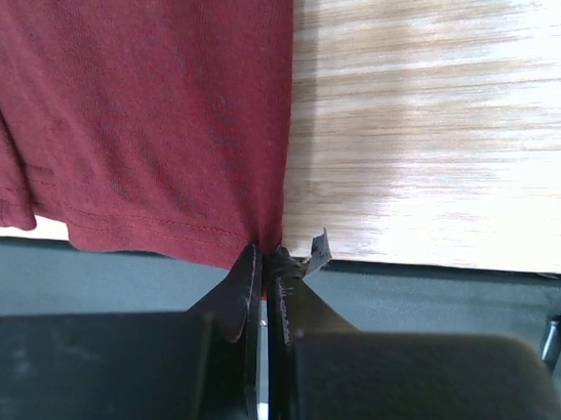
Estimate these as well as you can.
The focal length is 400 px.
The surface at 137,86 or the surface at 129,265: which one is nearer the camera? surface at 137,86
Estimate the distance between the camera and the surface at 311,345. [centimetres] 4.0
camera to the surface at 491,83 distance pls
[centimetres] 9.7
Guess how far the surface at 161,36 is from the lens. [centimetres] 11.1
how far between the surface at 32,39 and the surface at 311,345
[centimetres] 13.3
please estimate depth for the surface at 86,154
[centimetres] 14.3
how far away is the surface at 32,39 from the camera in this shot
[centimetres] 12.2
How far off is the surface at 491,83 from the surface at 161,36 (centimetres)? 8.7
